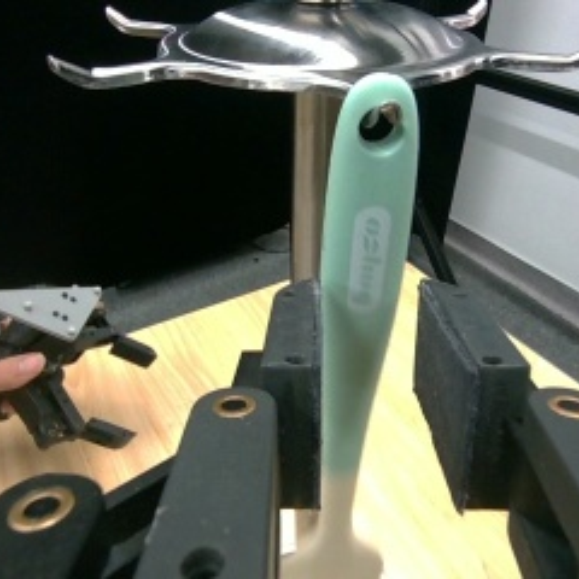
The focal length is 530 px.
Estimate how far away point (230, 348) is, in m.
0.622
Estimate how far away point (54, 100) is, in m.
1.283
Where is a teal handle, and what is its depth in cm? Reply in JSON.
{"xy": [372, 165], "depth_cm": 8.7}
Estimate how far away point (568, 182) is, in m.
1.563
